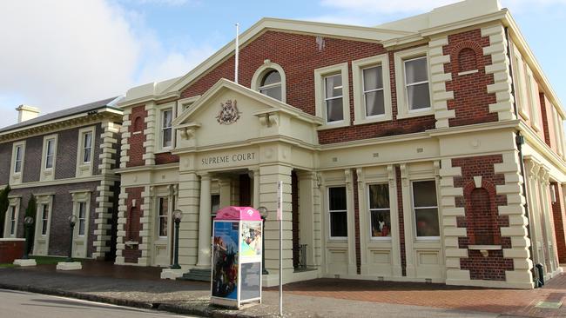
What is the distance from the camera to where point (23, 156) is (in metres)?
30.0

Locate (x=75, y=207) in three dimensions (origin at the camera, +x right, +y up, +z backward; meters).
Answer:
(-11.98, -2.79, -25.97)

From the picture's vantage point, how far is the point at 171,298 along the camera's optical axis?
37.4ft

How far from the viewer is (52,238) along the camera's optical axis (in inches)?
1048

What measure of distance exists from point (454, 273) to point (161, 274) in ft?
32.4

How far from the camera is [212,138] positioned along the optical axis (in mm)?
16469

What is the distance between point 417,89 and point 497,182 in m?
4.10

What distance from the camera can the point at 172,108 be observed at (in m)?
21.4

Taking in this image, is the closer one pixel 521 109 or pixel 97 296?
pixel 97 296

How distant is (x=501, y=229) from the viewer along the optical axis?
504 inches

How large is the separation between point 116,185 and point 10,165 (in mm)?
10605

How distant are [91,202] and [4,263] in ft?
17.0

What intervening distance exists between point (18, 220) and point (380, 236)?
24760mm

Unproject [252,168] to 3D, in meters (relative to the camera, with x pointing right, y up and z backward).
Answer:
(-1.01, -0.31, -15.21)

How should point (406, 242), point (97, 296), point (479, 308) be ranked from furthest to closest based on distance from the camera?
point (406, 242) > point (97, 296) > point (479, 308)

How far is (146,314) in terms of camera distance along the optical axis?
9906 mm

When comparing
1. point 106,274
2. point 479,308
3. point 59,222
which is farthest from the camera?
point 59,222

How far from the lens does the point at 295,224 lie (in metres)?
16.4

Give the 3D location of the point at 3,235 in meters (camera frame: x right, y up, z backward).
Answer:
(-18.08, -4.99, -29.17)

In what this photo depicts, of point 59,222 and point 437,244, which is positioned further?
point 59,222

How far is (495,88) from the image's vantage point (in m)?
13.4

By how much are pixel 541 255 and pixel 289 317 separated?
972cm

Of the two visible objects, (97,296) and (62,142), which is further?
(62,142)
